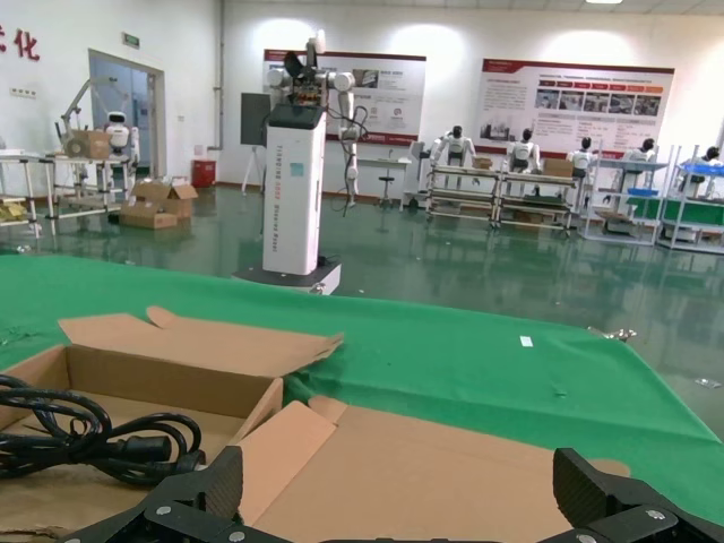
**How far is the spot at pixel (399, 94) from where the picture was taken?
A. 6.14 metres
B. 3.50 metres
C. 10.77 metres**
A.

**depth from camera for the spot at pixel (706, 306)
A. 3.42 metres
B. 2.05 metres**
A.

**From the camera's point of view, is the spot at pixel (618, 343) or the spot at pixel (147, 180) farther away?
A. the spot at pixel (618, 343)
B. the spot at pixel (147, 180)**
B.

**distance from camera to the spot at pixel (649, 464)?
A. 2.69 metres
B. 0.79 metres
C. 0.43 metres
D. 1.46 metres**
C.

**the spot at pixel (503, 300) or the spot at pixel (548, 102) nearer to camera
A. the spot at pixel (548, 102)
B. the spot at pixel (503, 300)**
B.

**What's the straight distance from the spot at pixel (503, 300) over to the spot at pixel (548, 102)?
A. 2.35 metres
B. 1.44 metres
C. 3.84 metres
D. 0.88 metres**
C.

**Q: distance between the spot at pixel (706, 306) and the spot at pixel (618, 343)?
A. 3.55 metres
B. 5.91 metres
C. 9.82 metres**
A.

